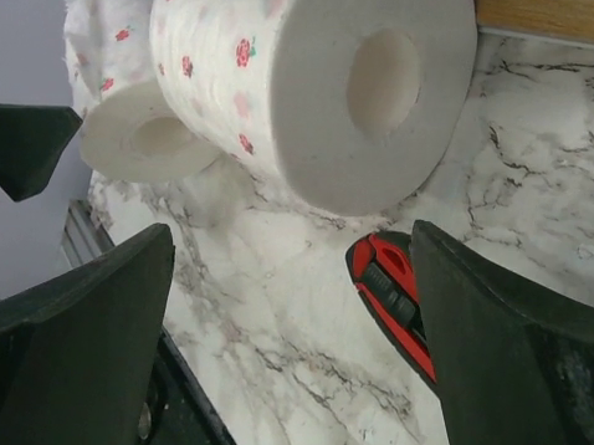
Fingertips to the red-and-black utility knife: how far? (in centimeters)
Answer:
8.6
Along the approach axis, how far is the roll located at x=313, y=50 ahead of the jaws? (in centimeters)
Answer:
5.2
